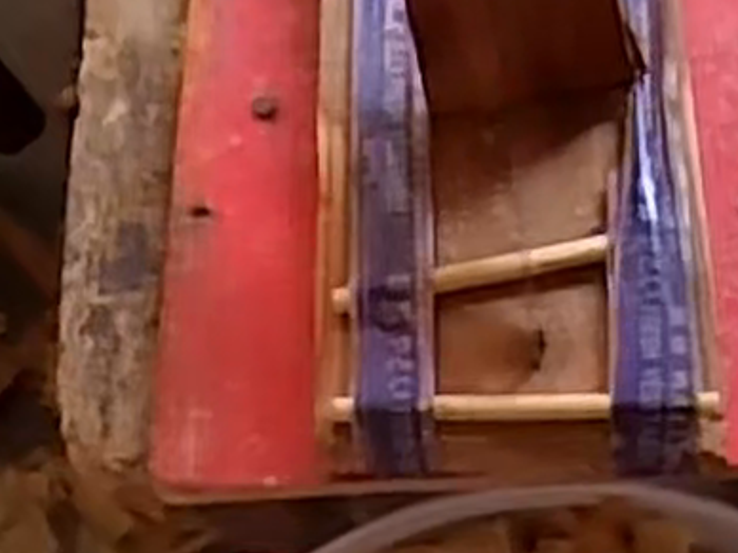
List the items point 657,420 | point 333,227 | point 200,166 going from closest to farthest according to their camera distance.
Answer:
1. point 657,420
2. point 333,227
3. point 200,166

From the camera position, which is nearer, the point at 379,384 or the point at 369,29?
the point at 379,384

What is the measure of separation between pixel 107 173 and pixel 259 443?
0.299ft

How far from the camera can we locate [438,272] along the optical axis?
327mm

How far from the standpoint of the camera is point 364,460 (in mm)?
323

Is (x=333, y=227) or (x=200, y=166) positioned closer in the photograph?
(x=333, y=227)

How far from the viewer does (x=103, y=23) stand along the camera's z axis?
40.8 cm

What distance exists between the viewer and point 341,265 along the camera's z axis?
0.333 metres

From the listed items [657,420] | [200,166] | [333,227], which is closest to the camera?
[657,420]

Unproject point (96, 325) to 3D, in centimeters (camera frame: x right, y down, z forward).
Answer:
(-6.6, 1.2, 37.2)

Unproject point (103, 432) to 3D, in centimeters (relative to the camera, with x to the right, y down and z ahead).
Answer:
(-6.2, 3.7, 36.0)

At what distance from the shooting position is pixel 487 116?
34.1 cm

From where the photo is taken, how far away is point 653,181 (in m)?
0.326

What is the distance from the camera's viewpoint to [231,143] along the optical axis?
14.74 inches

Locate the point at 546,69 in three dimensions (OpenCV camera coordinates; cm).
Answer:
(4.0, -4.6, 33.1)

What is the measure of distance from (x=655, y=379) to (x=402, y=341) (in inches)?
2.14

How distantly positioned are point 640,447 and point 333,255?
3.17 inches

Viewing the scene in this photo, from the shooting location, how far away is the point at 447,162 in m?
0.340

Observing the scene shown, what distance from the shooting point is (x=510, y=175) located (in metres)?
0.339

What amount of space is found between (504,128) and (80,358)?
0.117 m

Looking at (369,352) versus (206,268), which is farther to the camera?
(206,268)

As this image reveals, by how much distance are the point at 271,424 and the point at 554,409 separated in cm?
6.7

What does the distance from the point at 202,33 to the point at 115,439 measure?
0.107 metres
